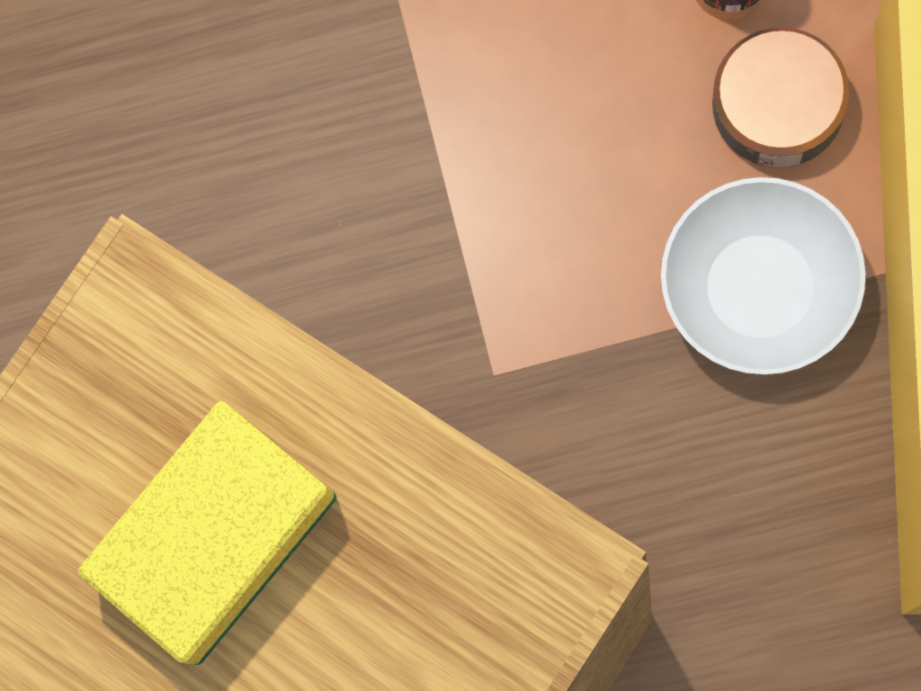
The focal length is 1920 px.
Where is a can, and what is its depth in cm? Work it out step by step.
Pixel: (780, 97)
Edges: (780, 27), (780, 166)
Size in the image = 166 - 27 = 139 px
Real size ~ 8.8 cm
Distance from the camera = focal length * real size / size in the image = 1920 * 8.8 / 139 = 121.6 cm
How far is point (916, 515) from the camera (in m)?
1.096
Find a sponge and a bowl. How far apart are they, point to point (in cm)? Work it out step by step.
Sponge: at (207, 534), depth ~ 79.1 cm
Bowl: at (763, 275), depth ~ 122.0 cm
Offset in the image plane ~ 32.1 cm
Depth offset = 122.0 - 79.1 = 42.9 cm
Straight-line distance = sqrt(offset in the image plane**2 + depth offset**2) = sqrt(32.1**2 + 42.9**2) = 53.6 cm
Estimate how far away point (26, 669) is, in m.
0.816
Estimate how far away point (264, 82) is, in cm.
128.6
